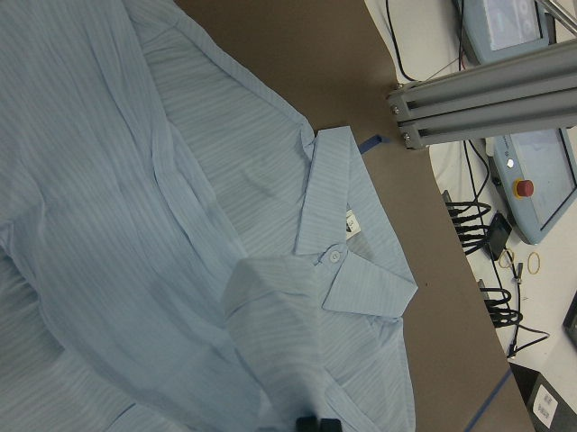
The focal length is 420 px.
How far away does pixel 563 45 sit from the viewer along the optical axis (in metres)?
0.311

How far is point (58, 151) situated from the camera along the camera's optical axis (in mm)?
288

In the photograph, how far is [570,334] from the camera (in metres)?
0.894

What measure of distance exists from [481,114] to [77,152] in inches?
13.30

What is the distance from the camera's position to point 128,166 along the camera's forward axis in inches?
12.31

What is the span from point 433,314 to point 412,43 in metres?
0.395

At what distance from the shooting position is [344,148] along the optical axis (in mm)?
415

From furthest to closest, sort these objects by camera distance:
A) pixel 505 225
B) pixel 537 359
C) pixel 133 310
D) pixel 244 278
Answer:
pixel 537 359
pixel 505 225
pixel 133 310
pixel 244 278

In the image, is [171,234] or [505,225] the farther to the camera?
[505,225]

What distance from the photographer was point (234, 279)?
23.3cm

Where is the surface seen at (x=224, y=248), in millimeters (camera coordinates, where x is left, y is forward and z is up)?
(54, 356, -26)

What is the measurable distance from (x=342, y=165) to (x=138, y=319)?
0.759 ft

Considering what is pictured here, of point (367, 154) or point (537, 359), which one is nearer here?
point (367, 154)

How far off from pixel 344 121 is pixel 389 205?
0.105 metres

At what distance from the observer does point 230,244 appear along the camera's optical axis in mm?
359

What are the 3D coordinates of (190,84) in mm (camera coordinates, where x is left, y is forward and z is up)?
(79, 337, 108)

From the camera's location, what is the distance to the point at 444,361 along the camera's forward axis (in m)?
0.520

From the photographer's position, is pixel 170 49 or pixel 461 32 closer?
pixel 170 49

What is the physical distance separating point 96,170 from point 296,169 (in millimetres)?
173

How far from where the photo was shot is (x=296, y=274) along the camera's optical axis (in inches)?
9.08

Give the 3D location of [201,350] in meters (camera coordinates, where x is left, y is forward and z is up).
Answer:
(0.072, 0.346, -0.109)

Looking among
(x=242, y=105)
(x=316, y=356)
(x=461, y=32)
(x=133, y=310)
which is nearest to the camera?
(x=316, y=356)

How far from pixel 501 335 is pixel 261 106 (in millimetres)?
655
